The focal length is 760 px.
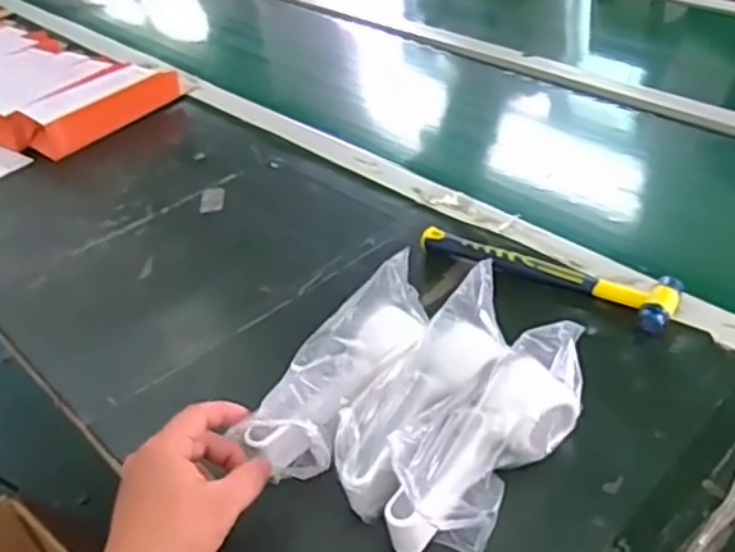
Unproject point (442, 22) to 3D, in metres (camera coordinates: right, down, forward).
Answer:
(0.198, -0.668, 1.990)

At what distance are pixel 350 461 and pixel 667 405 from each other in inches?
9.80

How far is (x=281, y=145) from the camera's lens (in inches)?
37.83

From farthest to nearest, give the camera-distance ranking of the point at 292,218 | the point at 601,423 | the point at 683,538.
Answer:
1. the point at 292,218
2. the point at 601,423
3. the point at 683,538

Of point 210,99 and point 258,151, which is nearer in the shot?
point 258,151

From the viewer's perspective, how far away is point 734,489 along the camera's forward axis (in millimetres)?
503

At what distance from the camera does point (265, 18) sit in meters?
2.24

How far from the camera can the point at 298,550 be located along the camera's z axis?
540mm

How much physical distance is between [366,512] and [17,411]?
1.19 meters

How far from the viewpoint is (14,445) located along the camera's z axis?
1445mm

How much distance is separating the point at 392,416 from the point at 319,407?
2.00 inches

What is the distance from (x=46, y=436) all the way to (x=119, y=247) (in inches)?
28.88

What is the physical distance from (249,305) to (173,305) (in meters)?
0.07

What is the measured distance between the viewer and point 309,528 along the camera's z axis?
0.54 metres

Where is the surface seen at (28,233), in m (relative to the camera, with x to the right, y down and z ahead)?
(-0.377, -0.047, 0.864)

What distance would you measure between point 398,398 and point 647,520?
0.605ft

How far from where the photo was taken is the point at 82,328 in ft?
2.34

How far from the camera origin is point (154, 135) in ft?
3.39

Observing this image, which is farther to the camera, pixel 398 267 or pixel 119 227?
pixel 119 227

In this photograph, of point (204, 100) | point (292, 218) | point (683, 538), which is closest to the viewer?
point (683, 538)

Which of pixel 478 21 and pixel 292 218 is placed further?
pixel 478 21

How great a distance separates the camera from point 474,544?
48.9 centimetres

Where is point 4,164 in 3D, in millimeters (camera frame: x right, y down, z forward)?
(-469, -144, 1005)
